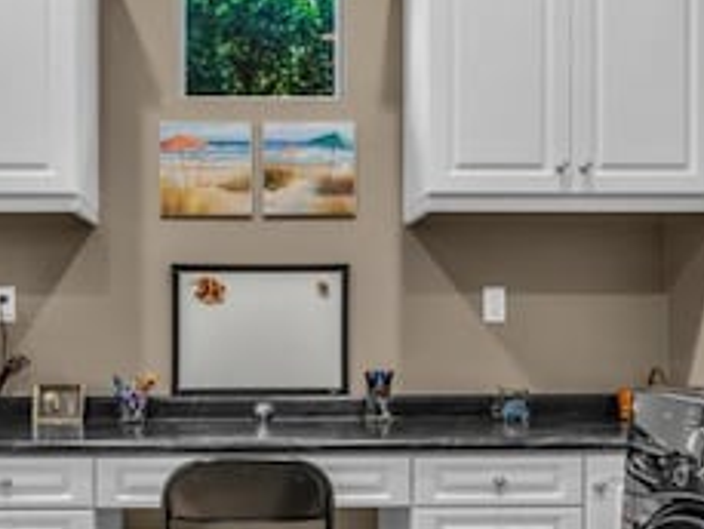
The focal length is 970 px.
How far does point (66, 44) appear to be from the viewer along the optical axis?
298 cm

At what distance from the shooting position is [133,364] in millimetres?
3325

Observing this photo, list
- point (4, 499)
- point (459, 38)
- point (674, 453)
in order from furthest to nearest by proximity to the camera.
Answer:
point (459, 38) → point (4, 499) → point (674, 453)

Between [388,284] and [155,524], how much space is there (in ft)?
3.82

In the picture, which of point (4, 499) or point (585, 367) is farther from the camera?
point (585, 367)

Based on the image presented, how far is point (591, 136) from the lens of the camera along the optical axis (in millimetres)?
3117

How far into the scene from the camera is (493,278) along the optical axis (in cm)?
350

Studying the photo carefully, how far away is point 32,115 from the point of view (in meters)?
2.96

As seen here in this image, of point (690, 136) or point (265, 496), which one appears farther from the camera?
point (690, 136)

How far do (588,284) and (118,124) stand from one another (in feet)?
5.76

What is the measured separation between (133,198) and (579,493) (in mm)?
1763

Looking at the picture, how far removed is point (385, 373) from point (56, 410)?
1.10m

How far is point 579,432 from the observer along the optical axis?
2.96 m

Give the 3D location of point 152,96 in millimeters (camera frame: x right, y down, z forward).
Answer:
(-713, -586, 3402)

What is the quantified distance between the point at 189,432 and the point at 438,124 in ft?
4.01

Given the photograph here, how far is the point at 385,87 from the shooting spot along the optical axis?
11.5 ft

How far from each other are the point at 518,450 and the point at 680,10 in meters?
1.46

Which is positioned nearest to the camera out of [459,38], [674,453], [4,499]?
[674,453]

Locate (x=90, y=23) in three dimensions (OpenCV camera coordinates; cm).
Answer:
(-87, -79, 318)

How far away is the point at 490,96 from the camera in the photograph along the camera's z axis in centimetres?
309

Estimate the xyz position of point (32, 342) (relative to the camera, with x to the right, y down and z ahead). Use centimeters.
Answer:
(-112, 27, 328)

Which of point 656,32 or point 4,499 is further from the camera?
point 656,32

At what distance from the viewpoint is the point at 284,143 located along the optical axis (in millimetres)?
3445
